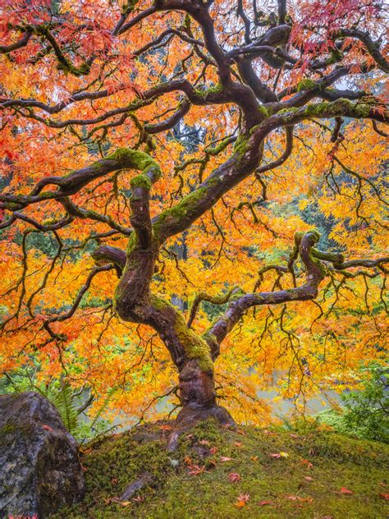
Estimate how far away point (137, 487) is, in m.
2.229
